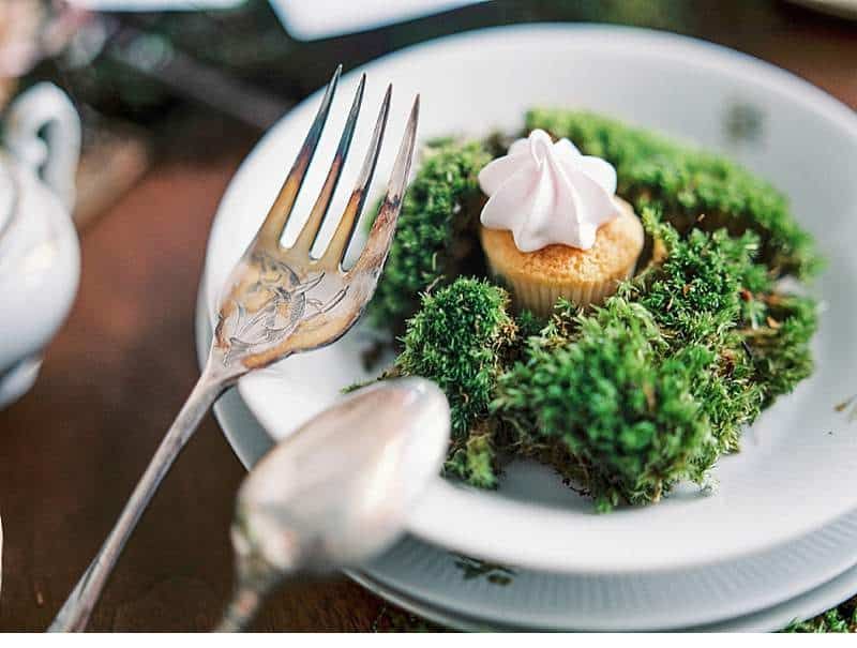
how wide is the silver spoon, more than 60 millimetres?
nope
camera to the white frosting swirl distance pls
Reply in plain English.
The white frosting swirl lies at roughly 338 millimetres from the camera.
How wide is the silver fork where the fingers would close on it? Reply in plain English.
A grasp on the silver fork requires a jaw opening of about 29 millimetres.
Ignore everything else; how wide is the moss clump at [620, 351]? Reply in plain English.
The span of the moss clump at [620, 351] from edge to edge is 104 millimetres.
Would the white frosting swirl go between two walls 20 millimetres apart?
nope
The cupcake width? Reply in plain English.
Edge to edge, the cupcake spans 45 millimetres.
